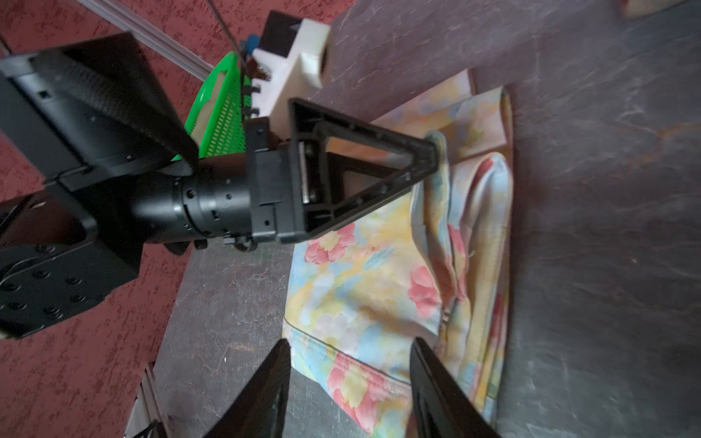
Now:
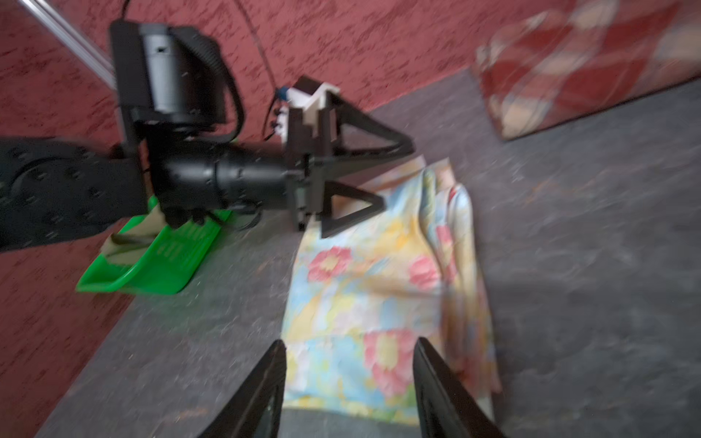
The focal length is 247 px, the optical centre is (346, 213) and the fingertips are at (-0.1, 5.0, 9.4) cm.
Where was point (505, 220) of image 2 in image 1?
[585, 195]
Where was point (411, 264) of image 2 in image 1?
[414, 267]
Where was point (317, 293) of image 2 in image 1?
[311, 280]
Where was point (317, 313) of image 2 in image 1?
[305, 304]
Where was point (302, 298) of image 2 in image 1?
[297, 279]
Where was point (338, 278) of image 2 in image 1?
[334, 266]
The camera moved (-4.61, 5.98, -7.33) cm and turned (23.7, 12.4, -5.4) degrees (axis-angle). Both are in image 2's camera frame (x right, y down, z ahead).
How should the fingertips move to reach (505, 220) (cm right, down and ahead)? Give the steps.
Same point in image 1: (585, 195)
Lens distortion: small
Without the rotation = (585, 195) rotated by (-23.7, -12.4, 5.4) degrees = (506, 314)
Disparity in y = 314 − 220 = 94 px
Pixels from centre = 314 − 213 = 101 px
Depth = (focal length × move down − pixels from centre × move ahead) ÷ disparity = (247 × 5.98 − 101 × (-7.33)) ÷ 94 = (1477.06 − (-740.33)) ÷ 94 = 2217.39 ÷ 94 = 23.6 cm
Right of the camera = (x − centre x) × depth ÷ focal length = (505 − 346) × 23.6 ÷ 247 = 15.2 cm
Down from the camera = (y − centre y) × depth ÷ focal length = (220 − 213) × 23.6 ÷ 247 = 0.7 cm
Offset = (right, down, depth) − fingertips = (15.2, 0.7, 23.6) − (-0.1, 5.0, 9.4) = (15.3, -4.3, 14.2) cm
Between the fingers? no
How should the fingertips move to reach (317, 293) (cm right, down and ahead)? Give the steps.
Same point in image 1: (311, 280)
Lens distortion: small
Without the rotation = (311, 280) rotated by (-23.7, -12.4, 5.4) degrees = (222, 415)
Disparity in y = 415 − 293 = 122 px
Pixels from centre = 415 − 213 = 202 px
Depth = (focal length × move down − pixels from centre × move ahead) ÷ disparity = (247 × 5.98 − 202 × (-7.33)) ÷ 122 = (1477.06 − (-1480.66)) ÷ 122 = 2957.72 ÷ 122 = 24.2 cm
Right of the camera ≈ -2.8 cm
Down from the camera ≈ 7.4 cm
Offset = (right, down, depth) − fingertips = (-2.8, 7.4, 24.2) − (-0.1, 5.0, 9.4) = (-2.7, 2.4, 14.8) cm
Between the fingers? no
